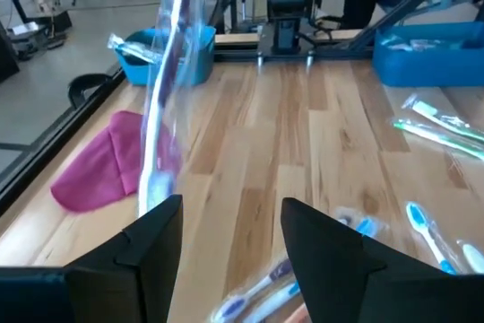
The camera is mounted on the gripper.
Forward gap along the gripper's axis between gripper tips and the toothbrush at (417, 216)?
17.2 centimeters

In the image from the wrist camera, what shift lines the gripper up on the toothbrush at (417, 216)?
right: 21.2 centimeters, then down: 10.1 centimeters

